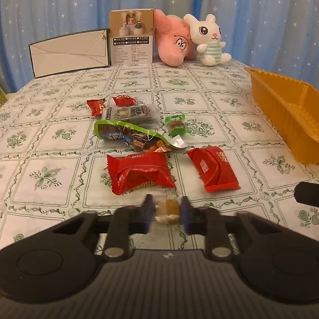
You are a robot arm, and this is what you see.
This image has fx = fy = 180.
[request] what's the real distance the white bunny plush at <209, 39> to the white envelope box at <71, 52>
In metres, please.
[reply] 0.426 metres
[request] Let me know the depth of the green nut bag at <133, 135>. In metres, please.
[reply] 0.212 metres
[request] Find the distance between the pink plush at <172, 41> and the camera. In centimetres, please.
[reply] 47.8 centimetres
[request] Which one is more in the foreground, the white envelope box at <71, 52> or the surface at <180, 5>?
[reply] the white envelope box at <71, 52>
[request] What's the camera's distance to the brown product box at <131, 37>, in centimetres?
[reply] 45.8 centimetres
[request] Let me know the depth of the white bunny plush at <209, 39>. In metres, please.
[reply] 0.458 metres
